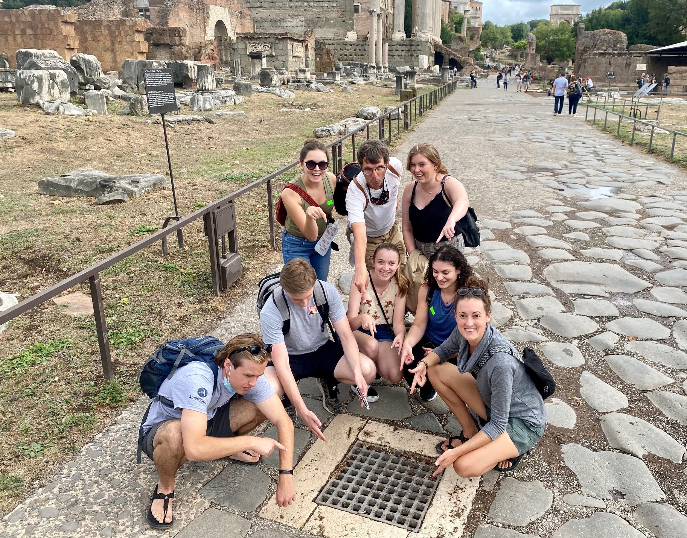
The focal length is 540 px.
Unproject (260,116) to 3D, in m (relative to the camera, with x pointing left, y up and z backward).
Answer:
(2.49, 4.58, -16.30)

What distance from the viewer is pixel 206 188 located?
8.31m

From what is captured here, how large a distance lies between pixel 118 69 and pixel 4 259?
19264mm

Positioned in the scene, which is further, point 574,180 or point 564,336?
point 574,180

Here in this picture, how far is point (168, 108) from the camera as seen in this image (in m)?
6.36

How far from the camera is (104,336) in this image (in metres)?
3.38

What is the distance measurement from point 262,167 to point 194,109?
21.7 ft

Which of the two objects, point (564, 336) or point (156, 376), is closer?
point (156, 376)

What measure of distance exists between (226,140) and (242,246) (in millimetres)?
7412

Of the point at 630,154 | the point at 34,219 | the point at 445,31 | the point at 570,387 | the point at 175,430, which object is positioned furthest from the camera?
the point at 445,31

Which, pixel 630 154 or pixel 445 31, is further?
pixel 445 31

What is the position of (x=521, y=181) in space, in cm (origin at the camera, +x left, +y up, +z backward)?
(-295, 146, -902)

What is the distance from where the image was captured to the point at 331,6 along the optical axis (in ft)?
152

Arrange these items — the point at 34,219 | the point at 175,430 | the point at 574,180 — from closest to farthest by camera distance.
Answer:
the point at 175,430, the point at 34,219, the point at 574,180

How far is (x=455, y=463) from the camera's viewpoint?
8.75ft

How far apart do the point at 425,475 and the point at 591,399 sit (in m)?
1.25

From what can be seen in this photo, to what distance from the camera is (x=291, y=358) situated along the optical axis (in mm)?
3287

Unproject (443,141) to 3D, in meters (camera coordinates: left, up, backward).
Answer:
(-2.44, 3.12, -13.27)

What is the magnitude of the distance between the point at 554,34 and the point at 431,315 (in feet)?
291

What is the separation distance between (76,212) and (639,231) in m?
7.00

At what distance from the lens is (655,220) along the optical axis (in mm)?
6707

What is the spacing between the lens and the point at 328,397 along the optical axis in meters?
3.40

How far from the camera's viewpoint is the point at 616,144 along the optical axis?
41.2ft
